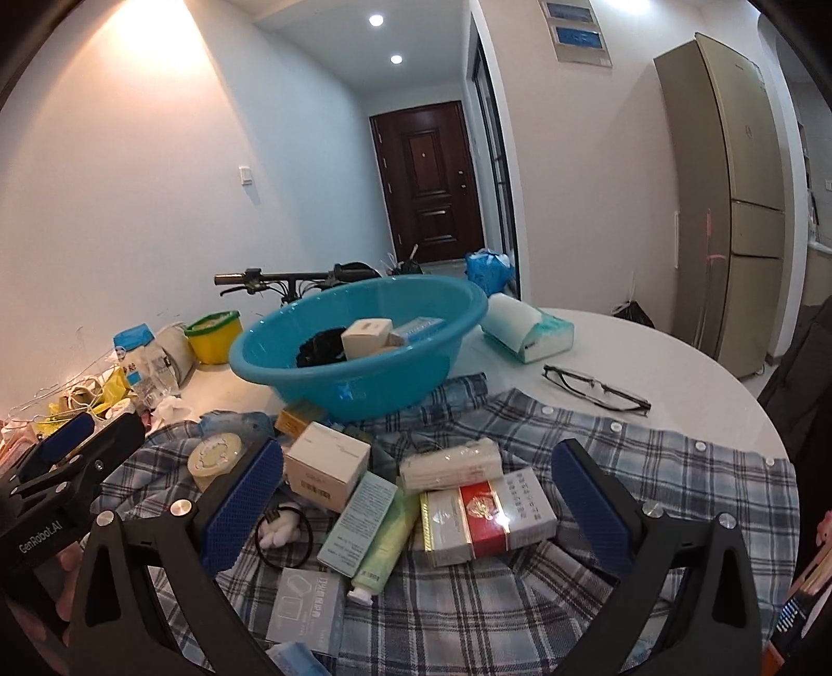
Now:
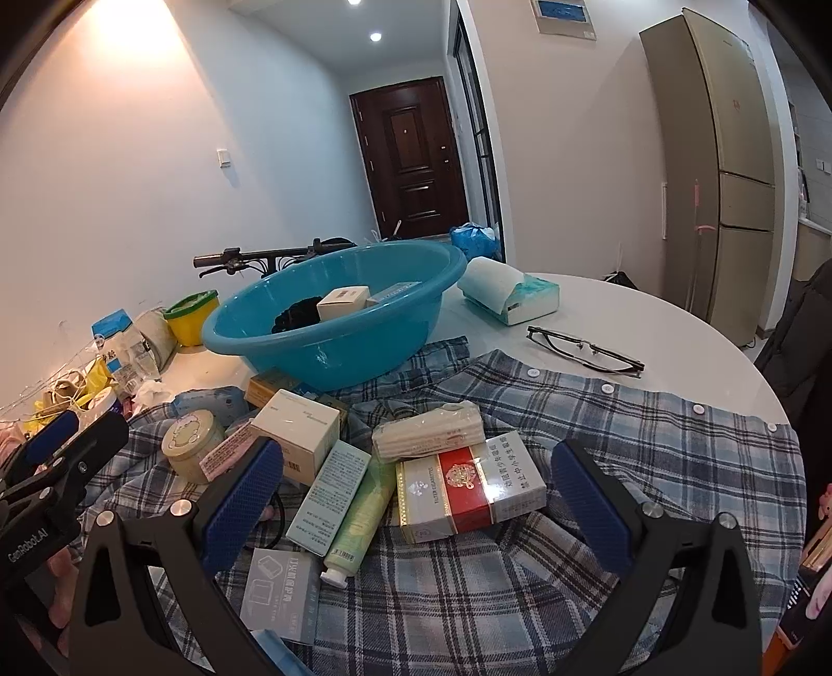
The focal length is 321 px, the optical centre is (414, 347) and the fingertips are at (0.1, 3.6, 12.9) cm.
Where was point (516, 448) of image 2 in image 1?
[530, 483]
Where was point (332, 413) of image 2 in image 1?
[363, 447]
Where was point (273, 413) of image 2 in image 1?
[307, 445]
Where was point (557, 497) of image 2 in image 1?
[565, 528]
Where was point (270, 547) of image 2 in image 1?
[298, 567]
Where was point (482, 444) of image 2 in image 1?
[500, 479]
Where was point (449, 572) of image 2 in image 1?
[466, 592]
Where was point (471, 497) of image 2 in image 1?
[489, 526]
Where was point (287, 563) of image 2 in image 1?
[316, 582]
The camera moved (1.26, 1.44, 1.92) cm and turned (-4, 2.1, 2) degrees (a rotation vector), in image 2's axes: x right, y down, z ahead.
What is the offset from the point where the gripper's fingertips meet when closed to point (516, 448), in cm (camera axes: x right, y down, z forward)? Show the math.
Same point in image 1: (530, 483)
Lens distortion: too large to triangulate
Depth: about 19.3 cm
Right of the camera: about 6.6 cm
Down from the camera: about 6.6 cm
Offset = (right, down, depth) - fingertips = (6.6, 6.6, 19.3) - (0.1, 3.6, 12.9) = (6.5, 3.0, 6.4) cm
Between the fingers? no
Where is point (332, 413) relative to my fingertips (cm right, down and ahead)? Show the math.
Same point in image 1: (363, 447)
Lens distortion: too large to triangulate
Depth: about 21.4 cm
Right of the camera: about -5.7 cm
Down from the camera: about 4.6 cm
Offset = (right, down, depth) - fingertips = (-5.7, 4.6, 21.4) - (0.1, 3.6, 12.9) = (-5.8, 1.0, 8.5) cm
Between the fingers? no
